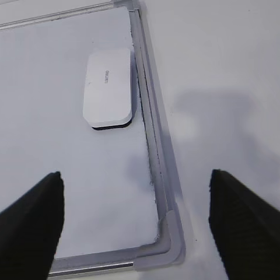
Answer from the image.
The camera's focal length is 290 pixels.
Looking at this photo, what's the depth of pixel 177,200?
30.0 cm
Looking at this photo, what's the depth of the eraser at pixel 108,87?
35.7 cm
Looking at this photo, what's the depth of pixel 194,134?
34.0 cm
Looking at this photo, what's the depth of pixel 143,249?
26.9 cm
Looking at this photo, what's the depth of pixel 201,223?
28.4 cm
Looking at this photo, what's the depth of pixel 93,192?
31.4 cm
